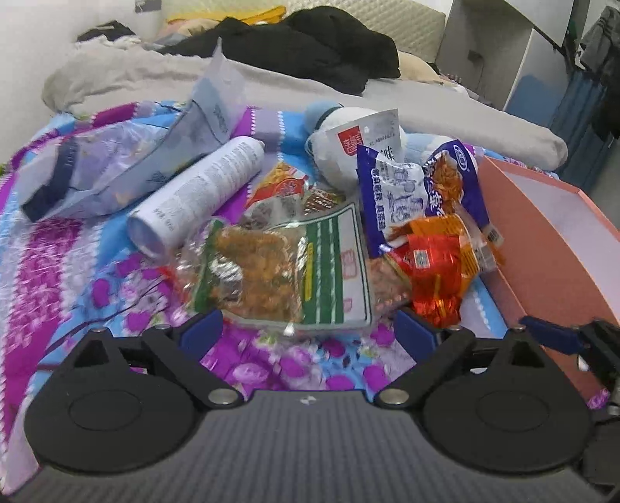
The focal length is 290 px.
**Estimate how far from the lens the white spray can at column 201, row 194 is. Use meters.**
0.269 m

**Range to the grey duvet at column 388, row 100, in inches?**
23.5 in

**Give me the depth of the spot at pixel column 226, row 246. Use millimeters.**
240 mm

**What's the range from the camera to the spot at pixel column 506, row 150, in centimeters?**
60.8 cm

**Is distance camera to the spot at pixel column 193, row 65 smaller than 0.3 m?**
no

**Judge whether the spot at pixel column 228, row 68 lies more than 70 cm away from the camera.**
no

